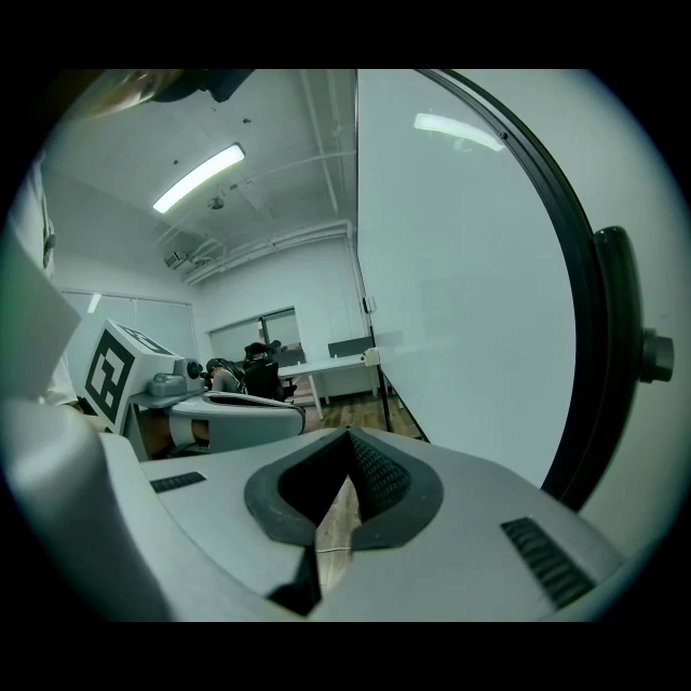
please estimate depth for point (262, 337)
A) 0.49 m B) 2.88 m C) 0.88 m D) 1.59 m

B

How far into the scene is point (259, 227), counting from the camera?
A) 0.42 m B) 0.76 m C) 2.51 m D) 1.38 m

C

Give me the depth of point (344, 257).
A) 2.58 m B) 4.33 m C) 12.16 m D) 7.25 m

A

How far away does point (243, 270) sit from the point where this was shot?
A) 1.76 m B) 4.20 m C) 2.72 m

C

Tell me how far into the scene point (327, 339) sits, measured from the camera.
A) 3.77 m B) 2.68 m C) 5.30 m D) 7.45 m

B

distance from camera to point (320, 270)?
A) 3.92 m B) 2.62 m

B

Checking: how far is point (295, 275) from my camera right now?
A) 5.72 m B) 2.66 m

B

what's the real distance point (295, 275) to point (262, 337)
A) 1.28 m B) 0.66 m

A

